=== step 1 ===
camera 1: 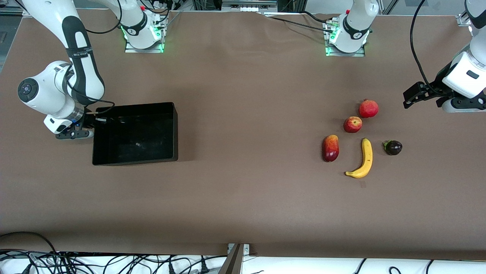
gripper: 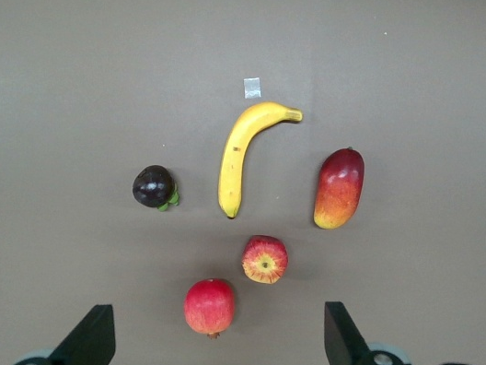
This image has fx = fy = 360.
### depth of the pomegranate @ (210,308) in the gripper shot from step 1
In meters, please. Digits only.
0.507

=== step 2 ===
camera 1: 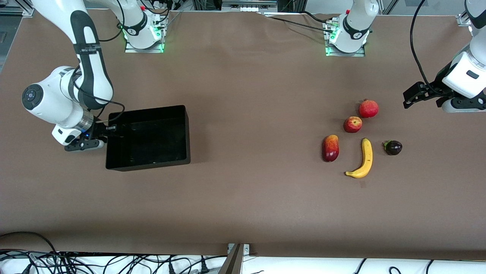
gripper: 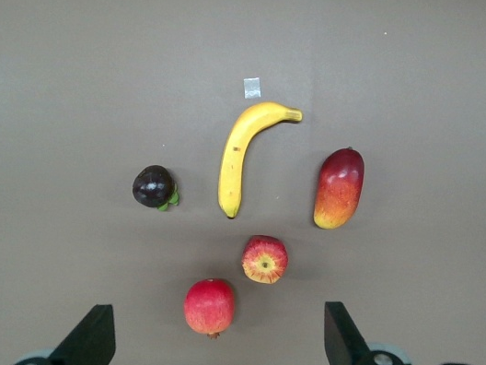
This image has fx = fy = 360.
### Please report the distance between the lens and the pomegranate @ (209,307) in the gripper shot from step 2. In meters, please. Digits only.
0.507

